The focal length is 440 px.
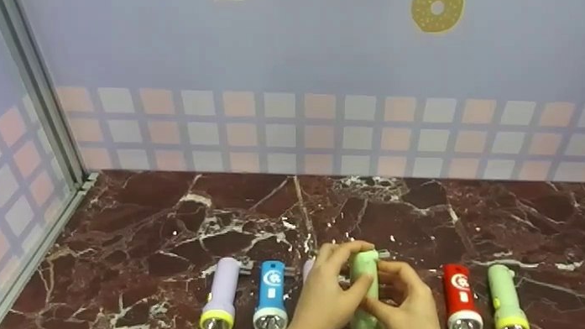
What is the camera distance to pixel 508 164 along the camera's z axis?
0.909 meters

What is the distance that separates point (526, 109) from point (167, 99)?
2.293 ft

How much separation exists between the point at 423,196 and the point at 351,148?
0.579ft

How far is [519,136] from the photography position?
0.868 meters

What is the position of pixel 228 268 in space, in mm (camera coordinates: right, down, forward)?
(-100, 164, 694)

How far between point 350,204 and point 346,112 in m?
0.180

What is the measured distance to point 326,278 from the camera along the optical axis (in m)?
0.520

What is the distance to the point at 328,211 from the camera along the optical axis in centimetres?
83.6

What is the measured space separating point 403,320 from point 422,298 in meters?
0.036

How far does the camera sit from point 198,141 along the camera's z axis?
0.928 meters

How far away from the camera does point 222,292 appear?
2.152 feet

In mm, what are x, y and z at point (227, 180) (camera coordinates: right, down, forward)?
(-132, 35, 918)

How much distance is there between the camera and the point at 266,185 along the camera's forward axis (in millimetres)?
902

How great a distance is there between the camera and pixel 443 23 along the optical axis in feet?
2.445

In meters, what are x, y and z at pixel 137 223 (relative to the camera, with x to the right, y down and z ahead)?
(-0.279, 0.108, 0.823)

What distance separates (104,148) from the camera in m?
0.949
